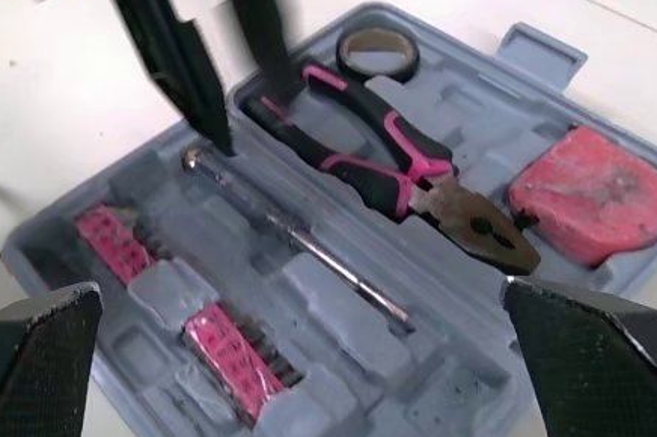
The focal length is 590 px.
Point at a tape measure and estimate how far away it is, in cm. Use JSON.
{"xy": [591, 198], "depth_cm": 24.6}
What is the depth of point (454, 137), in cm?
28.5
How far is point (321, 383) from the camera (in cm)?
21.8
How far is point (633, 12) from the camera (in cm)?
34.4
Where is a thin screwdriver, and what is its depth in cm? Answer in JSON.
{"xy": [321, 252], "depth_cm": 25.4}
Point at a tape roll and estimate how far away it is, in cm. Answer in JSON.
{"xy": [375, 47], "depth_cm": 33.2}
